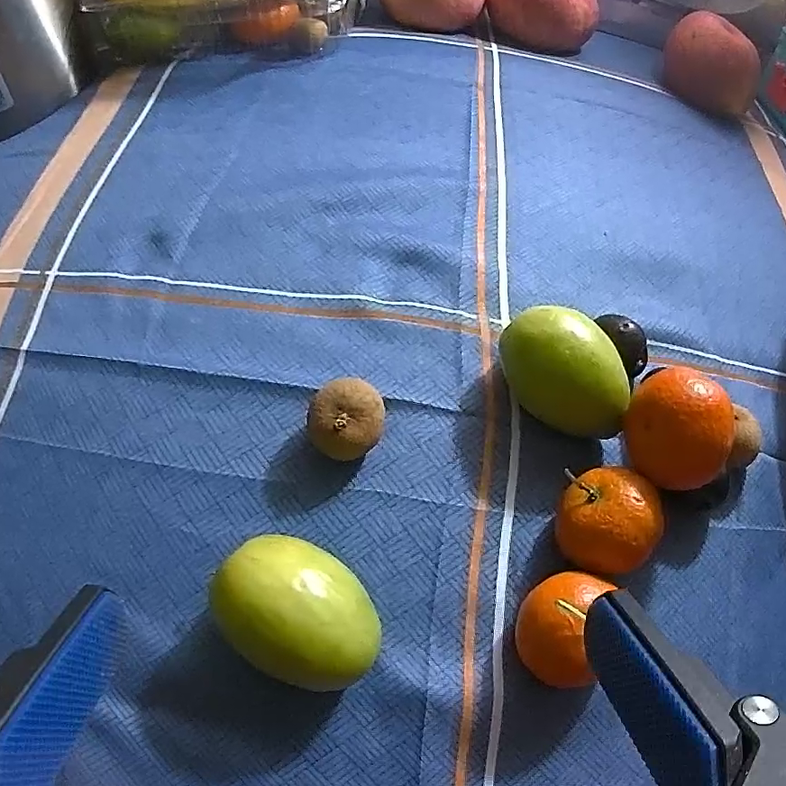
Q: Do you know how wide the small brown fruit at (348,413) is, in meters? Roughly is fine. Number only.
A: 0.03
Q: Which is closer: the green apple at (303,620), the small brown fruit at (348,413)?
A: green apple
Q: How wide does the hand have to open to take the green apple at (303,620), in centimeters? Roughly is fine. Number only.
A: 5
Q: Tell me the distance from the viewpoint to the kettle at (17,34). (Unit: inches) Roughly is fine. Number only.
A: 9
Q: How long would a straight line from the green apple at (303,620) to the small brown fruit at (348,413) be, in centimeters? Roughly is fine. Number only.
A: 7
